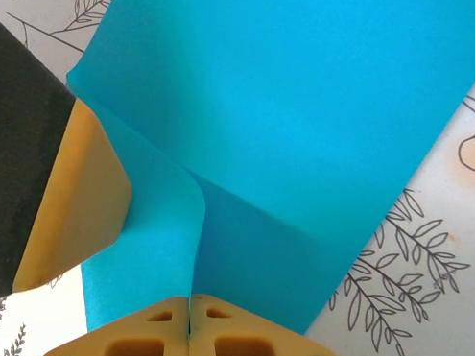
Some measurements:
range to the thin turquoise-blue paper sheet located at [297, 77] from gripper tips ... 6.4 centimeters.
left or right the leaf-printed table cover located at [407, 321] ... Right.
